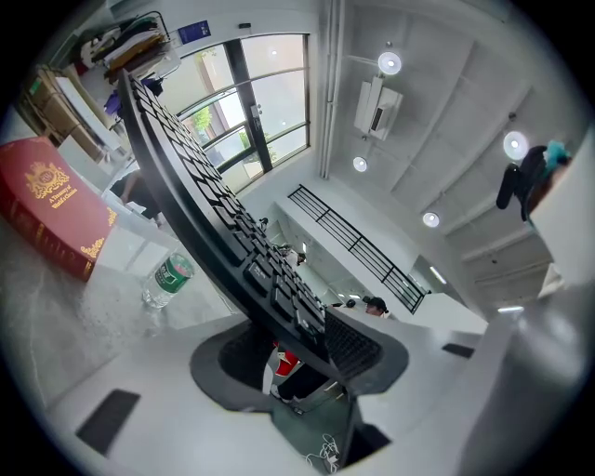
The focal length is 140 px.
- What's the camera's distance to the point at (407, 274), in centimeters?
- ~369.7 cm
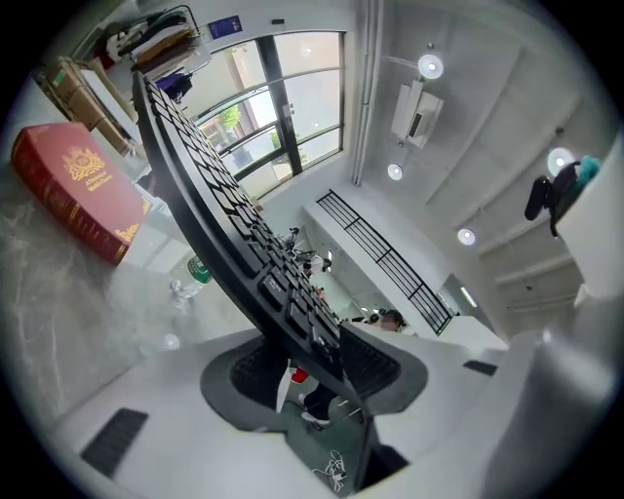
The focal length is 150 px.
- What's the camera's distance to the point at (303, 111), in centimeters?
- ~259.1 cm
